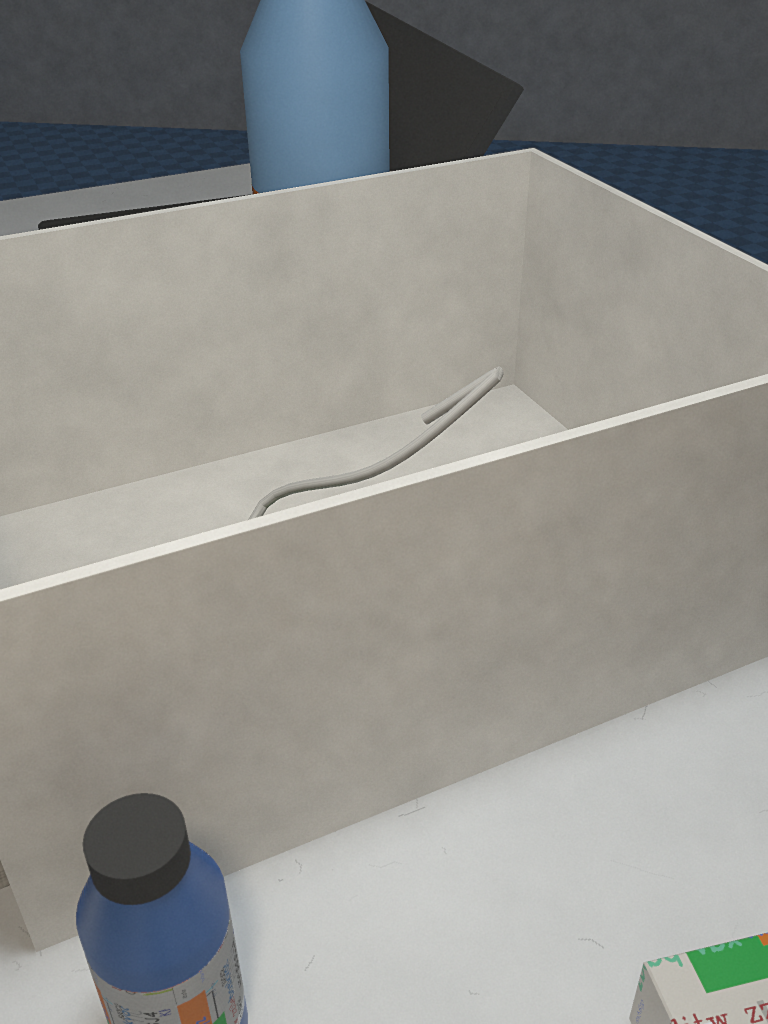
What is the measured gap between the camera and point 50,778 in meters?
0.35

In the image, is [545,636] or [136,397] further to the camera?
[136,397]

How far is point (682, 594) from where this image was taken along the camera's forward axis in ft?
1.49

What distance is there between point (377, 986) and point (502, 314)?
0.46 meters

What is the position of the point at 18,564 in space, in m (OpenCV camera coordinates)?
(-0.208, 0.030, 0.578)

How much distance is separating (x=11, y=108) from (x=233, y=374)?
3.81 meters

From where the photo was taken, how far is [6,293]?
54.6cm

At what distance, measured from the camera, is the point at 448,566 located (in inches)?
14.81

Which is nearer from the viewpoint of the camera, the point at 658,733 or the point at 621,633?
the point at 621,633

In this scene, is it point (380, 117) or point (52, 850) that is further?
point (380, 117)

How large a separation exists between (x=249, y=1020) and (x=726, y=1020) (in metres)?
0.17

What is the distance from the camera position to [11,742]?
330mm

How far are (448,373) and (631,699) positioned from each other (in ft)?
0.99

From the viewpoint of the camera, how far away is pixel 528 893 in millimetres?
411

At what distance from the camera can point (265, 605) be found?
0.35m

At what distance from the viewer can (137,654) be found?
33.4 centimetres

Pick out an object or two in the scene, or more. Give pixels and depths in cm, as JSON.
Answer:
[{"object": "bottle", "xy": [157, 920], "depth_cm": 30.1}]

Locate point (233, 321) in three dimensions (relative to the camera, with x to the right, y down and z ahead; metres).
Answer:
(-0.091, -0.115, 0.614)
